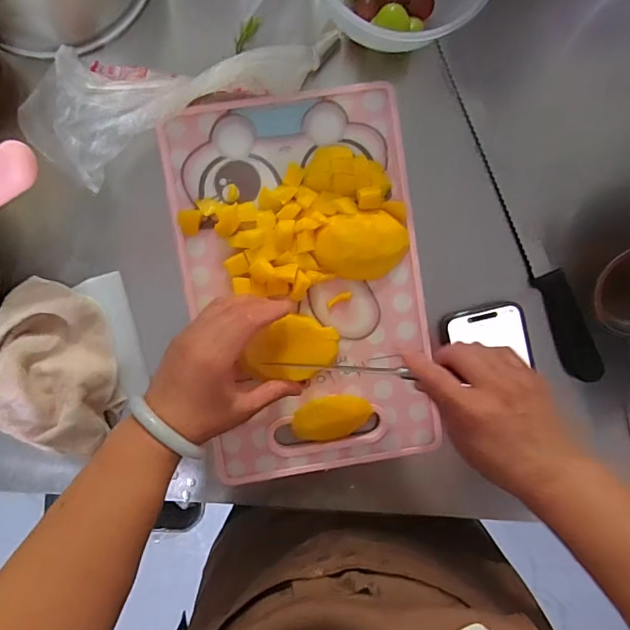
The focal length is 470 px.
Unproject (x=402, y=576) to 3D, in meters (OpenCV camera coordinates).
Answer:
(0.077, 0.229, 0.415)

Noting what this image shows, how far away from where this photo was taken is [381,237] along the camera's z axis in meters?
0.437

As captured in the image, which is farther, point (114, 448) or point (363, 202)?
point (363, 202)

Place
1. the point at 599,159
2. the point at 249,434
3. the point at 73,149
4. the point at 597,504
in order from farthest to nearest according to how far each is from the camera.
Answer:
the point at 599,159 → the point at 249,434 → the point at 73,149 → the point at 597,504

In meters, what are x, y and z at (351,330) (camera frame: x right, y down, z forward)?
(0.036, 0.015, 0.464)

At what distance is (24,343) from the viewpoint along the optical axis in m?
0.410

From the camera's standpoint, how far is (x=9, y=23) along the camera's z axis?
0.407 meters

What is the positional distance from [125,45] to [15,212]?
0.217 metres

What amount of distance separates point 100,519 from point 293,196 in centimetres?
30.8

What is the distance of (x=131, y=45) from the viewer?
1.698 ft

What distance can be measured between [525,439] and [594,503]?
0.059 m

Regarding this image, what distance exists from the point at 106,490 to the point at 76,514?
24 mm

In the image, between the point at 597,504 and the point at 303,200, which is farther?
the point at 303,200

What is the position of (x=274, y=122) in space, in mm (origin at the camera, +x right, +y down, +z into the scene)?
(-38, -182, 449)

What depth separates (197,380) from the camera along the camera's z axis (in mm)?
363

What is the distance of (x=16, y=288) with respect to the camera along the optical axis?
442 millimetres

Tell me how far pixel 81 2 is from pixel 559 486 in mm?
546

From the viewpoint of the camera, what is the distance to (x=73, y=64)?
0.402 m

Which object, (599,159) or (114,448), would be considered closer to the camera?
(114,448)

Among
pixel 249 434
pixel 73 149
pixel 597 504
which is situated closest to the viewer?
pixel 597 504

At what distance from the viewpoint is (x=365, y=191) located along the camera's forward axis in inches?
17.24

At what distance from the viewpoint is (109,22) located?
0.438m

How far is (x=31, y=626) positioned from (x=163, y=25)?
0.573m
